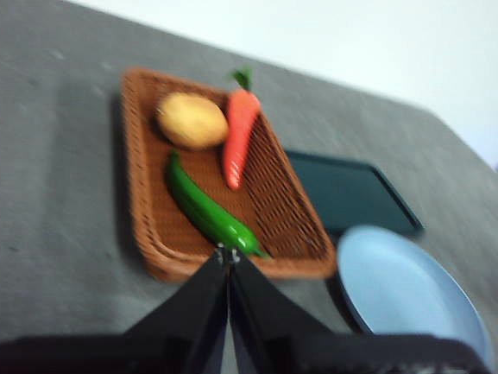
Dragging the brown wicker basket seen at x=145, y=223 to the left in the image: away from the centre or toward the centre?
Away from the centre
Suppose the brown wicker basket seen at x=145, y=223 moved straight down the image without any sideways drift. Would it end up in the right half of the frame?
No
